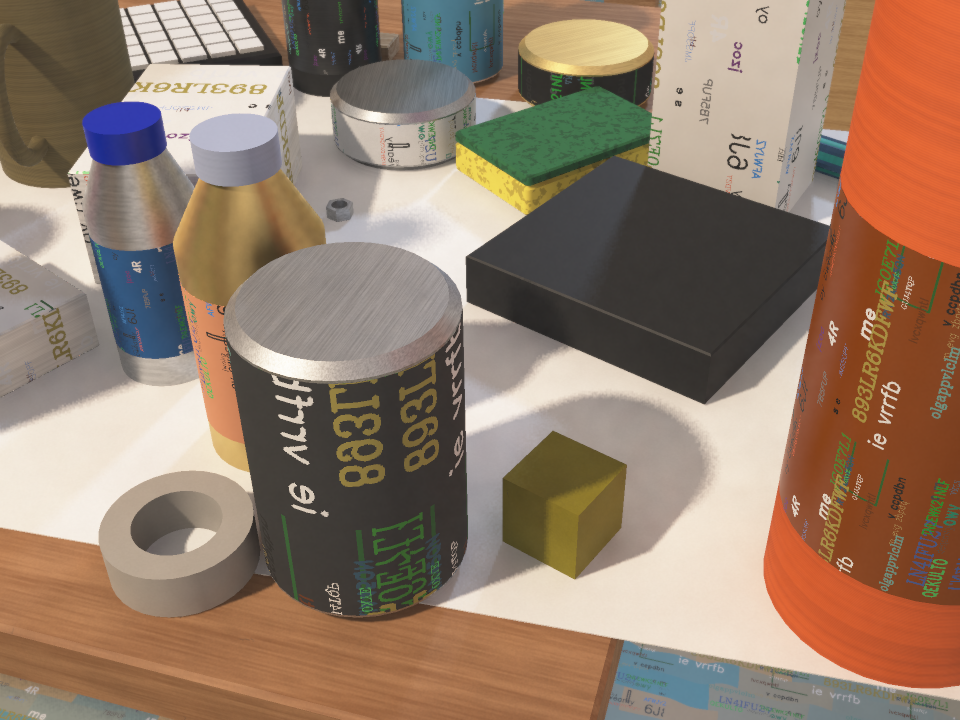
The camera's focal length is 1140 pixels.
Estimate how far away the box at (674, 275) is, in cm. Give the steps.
Real size ≈ 13.2 cm
Endpoints: (530, 212), (783, 322)
Size in pixels = sqrt((783 - 530)^2 + (322 - 212)^2) = 276 px
Distance from the camera = focal length * real size / size in pixels = 1140 * 13.2 / 276 = 54.5 cm
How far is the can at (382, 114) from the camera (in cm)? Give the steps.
Real size ≈ 8.2 cm
Endpoints: (331, 114), (475, 114)
Size in pixels = 475 - 331 = 144 px
Distance from the camera = focal length * real size / size in pixels = 1140 * 8.2 / 144 = 64.9 cm
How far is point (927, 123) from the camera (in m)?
0.270
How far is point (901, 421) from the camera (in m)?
0.313
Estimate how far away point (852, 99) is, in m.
2.071
